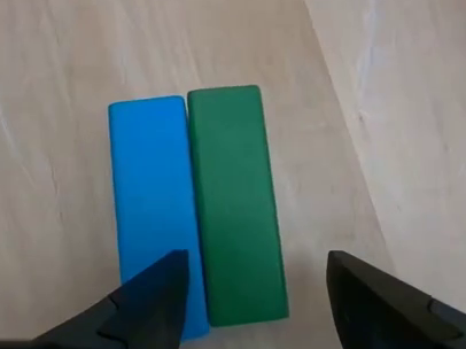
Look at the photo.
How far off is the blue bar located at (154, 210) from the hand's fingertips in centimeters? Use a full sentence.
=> The straight-line distance between the gripper tips and the blue bar located at (154, 210) is 3.4 cm.
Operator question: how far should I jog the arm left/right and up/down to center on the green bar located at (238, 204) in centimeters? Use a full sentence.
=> The end effector points straight at the green bar located at (238, 204) after shifting 0.6 cm left and 1.7 cm up.
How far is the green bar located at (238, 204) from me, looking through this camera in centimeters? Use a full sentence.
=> The z-distance from the camera to the green bar located at (238, 204) is 10.6 cm.
